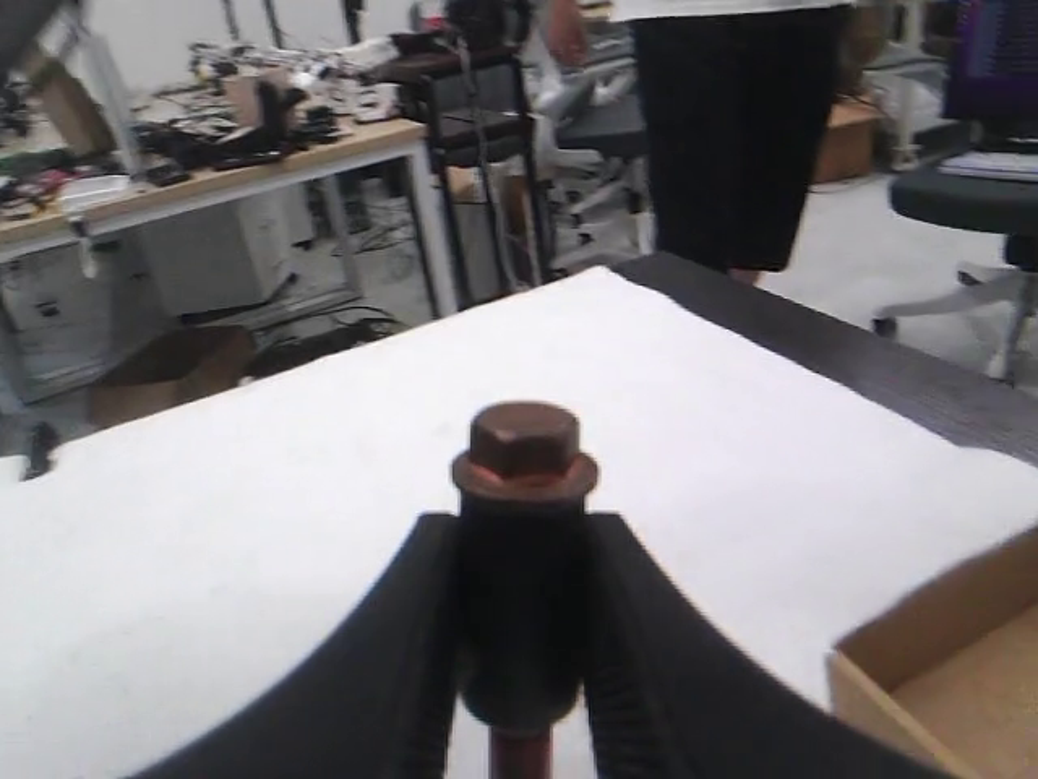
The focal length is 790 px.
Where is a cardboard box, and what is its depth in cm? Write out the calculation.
Location: (849, 145)
Opposite edges: (842, 178), (854, 101)
Apparent size = √((854 − 842)² + (178 − 101)²) = 78 px
Actual size ≈ 31.5 cm
Depth = focal length × actual size / apparent size = 790 × 31.5 / 78 = 319.0 cm
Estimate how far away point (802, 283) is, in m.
2.43
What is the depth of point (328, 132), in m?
1.79
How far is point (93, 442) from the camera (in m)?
0.65
